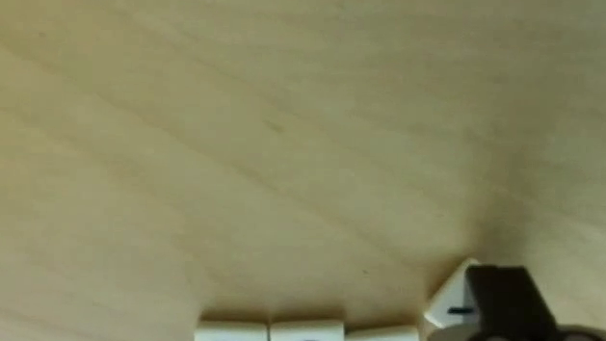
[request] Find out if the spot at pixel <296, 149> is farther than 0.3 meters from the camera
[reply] no
